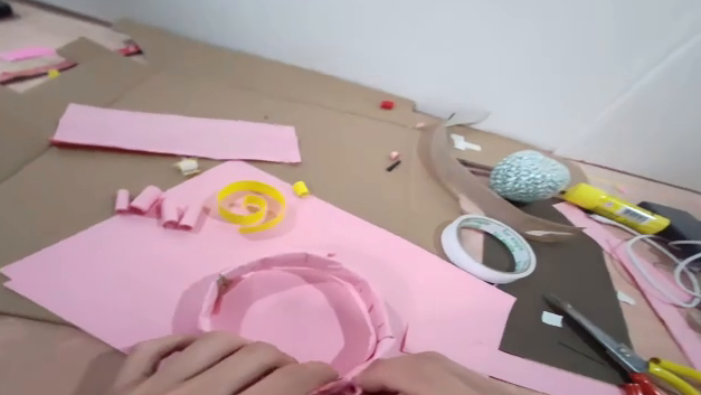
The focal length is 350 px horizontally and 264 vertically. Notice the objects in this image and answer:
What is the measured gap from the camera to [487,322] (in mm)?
264

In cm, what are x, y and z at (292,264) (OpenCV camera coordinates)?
(-4.1, 6.3, 23.7)

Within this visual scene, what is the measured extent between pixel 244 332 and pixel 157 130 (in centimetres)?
25.8

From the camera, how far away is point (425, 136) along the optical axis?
0.49 meters

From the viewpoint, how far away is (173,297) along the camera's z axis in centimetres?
20.7

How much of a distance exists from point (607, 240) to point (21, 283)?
549mm

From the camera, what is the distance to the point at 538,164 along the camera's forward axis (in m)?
0.41

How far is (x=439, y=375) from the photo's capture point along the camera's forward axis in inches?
5.52

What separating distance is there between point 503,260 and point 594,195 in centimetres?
21.3

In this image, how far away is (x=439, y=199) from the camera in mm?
389

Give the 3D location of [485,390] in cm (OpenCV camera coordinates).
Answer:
(5.9, 10.9, 13.6)

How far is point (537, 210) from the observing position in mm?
459

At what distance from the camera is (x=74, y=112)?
33.7 cm

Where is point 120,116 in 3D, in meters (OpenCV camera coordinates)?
(-0.215, -0.096, 0.345)

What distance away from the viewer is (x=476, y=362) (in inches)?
8.98

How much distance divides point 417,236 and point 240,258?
0.16m
